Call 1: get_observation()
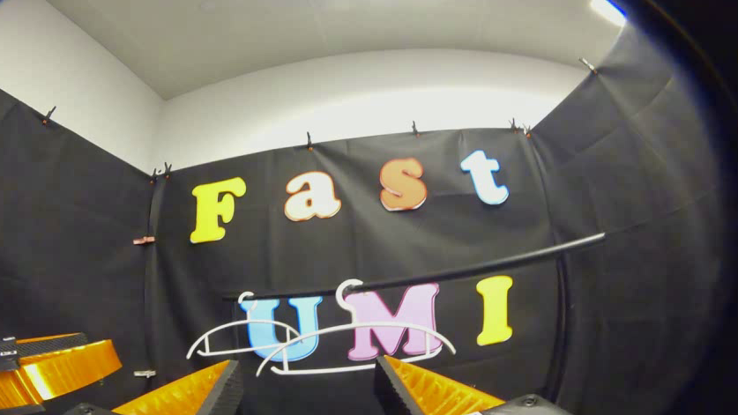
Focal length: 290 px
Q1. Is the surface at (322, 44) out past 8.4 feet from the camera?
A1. No.

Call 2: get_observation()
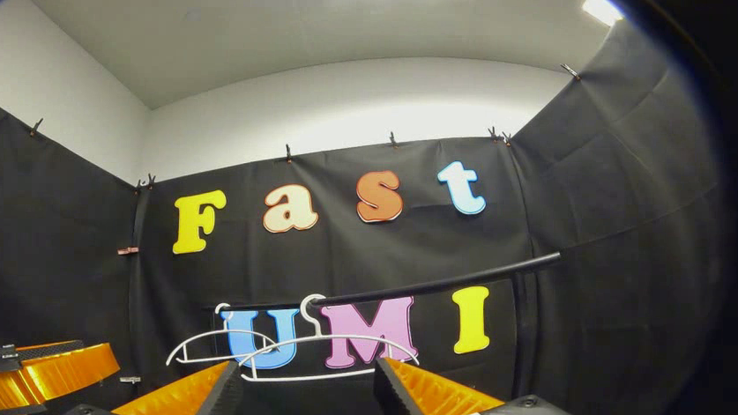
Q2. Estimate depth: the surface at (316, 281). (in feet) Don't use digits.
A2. Three feet.

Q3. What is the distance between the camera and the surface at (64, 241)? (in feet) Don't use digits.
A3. Two feet.

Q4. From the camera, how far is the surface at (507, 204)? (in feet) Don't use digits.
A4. Four feet.

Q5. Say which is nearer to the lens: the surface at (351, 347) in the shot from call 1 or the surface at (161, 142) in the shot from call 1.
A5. The surface at (351, 347) in the shot from call 1.

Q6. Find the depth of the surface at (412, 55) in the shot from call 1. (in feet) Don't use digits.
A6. Seven feet.

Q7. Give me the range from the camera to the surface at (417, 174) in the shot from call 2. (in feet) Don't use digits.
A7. Four feet.

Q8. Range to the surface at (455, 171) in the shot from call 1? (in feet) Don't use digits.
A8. Four feet.

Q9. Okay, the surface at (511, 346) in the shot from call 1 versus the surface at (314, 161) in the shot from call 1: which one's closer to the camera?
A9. The surface at (511, 346) in the shot from call 1.

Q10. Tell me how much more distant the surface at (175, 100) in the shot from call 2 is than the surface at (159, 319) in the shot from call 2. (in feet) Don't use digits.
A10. Four feet.

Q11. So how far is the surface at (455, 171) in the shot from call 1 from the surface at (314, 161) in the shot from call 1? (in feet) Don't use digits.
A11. Two feet.

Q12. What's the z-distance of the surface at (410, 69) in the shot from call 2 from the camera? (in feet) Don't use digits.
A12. Seven feet.

